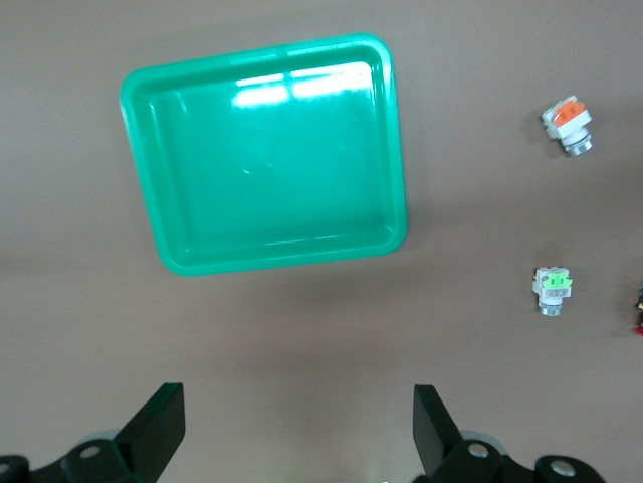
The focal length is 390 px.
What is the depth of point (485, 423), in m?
0.607
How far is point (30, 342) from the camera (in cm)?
61.7
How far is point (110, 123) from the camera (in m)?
0.512
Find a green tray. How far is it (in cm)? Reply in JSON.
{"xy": [261, 161], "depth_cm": 51.2}
